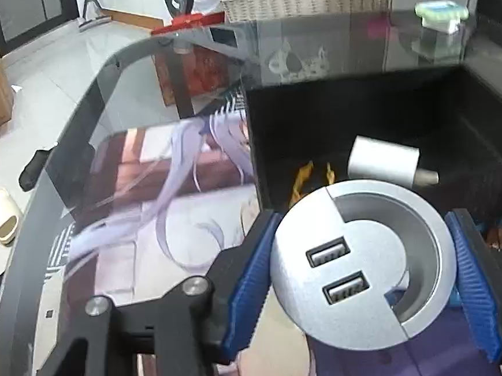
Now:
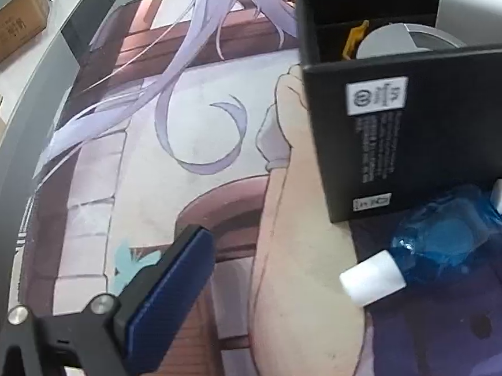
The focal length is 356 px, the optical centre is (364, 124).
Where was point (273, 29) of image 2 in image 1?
[235, 168]
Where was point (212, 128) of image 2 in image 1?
[199, 242]
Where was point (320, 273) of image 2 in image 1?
[279, 330]
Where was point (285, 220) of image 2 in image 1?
hidden
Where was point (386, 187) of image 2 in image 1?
hidden
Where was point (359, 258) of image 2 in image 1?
hidden
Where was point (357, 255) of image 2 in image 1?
hidden
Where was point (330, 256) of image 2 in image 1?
[285, 320]
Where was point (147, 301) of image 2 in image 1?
on the gripper
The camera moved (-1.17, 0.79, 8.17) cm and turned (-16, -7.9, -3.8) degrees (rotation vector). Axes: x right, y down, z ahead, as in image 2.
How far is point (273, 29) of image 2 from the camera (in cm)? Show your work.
In image 1: (235, 168)
Lens distortion: too large to triangulate
Depth ≈ 19.9 cm
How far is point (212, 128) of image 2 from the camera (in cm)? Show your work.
In image 1: (199, 242)
Lens distortion: too large to triangulate
Depth ≈ 15.3 cm
